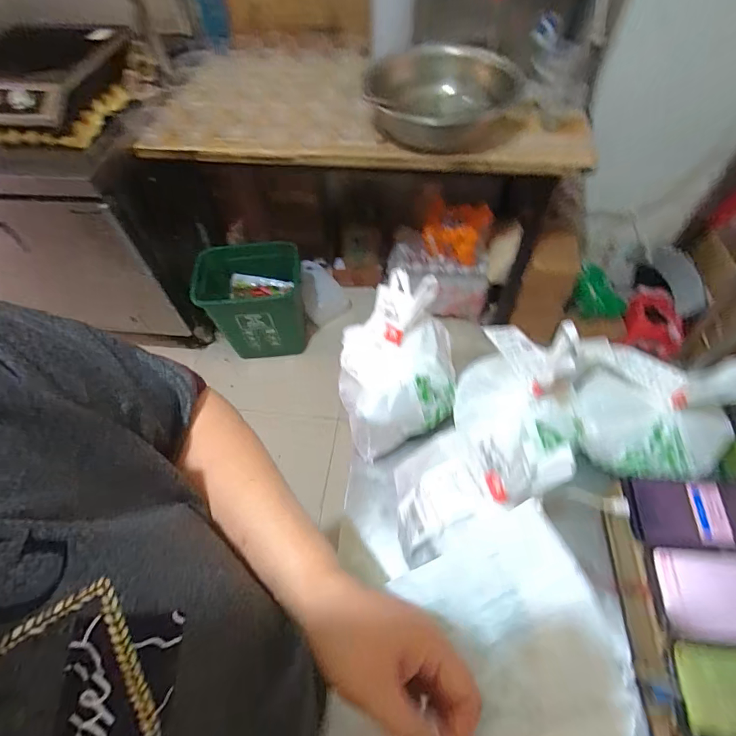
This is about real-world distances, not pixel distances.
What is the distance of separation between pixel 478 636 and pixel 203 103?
1.414 metres

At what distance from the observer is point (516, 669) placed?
11.82 inches

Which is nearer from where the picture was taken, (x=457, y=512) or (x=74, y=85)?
(x=457, y=512)

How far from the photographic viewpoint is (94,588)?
191 millimetres

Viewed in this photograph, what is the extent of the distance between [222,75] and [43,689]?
1.501 metres

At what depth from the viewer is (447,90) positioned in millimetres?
1054

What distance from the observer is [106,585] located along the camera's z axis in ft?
0.640

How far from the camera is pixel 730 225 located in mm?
1244

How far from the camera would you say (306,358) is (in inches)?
65.07

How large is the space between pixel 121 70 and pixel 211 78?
0.761 ft

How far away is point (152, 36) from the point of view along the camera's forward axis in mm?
1326

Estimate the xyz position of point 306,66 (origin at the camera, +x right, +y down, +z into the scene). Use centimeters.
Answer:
(-17.5, -86.2, 120.9)

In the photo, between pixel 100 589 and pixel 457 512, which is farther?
pixel 457 512

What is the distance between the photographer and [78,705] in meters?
0.174

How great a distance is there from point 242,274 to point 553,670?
4.794 ft

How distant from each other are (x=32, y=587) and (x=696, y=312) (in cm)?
172.0

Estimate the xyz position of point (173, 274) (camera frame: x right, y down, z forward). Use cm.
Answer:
(-63.3, -30.3, 137.7)

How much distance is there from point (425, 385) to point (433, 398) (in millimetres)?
22

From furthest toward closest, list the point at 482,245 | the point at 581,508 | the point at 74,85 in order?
the point at 482,245
the point at 74,85
the point at 581,508

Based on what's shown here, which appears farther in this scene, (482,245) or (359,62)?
(482,245)

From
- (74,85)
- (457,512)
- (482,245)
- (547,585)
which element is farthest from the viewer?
(482,245)

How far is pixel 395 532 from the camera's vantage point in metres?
0.543

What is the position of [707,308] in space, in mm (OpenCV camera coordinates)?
(1085, -191, 1353)
